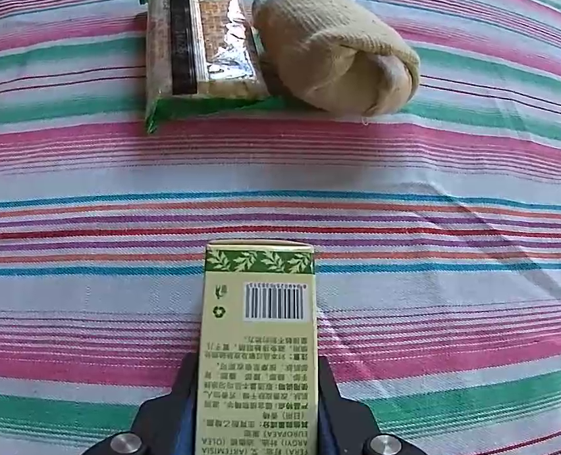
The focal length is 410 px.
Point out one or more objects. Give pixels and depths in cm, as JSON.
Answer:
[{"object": "rolled beige sock", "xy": [334, 48], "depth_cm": 14.3}, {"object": "striped tablecloth", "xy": [518, 196], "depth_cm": 16.9}, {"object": "green carton", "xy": [258, 348], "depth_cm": 10.0}, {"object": "snack packet", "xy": [202, 52], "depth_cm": 16.4}]

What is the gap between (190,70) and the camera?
0.158 meters

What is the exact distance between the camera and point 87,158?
154 mm

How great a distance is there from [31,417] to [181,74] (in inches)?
5.66

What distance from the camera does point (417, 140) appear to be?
176 mm

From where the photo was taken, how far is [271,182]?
157mm

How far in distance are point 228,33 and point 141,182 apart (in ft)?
0.272

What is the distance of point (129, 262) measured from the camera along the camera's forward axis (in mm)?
136

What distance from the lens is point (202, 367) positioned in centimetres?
9.5

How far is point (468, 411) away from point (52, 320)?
15.2 centimetres

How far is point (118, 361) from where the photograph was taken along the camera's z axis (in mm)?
120

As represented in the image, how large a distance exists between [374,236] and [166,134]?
3.72 inches

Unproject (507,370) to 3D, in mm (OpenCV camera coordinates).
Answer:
(88, 52, 130)

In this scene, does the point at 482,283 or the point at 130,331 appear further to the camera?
the point at 482,283

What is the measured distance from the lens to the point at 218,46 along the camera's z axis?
16.8 cm

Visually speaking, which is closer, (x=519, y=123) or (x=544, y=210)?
(x=544, y=210)

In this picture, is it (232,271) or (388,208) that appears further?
(388,208)

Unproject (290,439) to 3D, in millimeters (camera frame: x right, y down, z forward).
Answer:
(3, 52, 89)
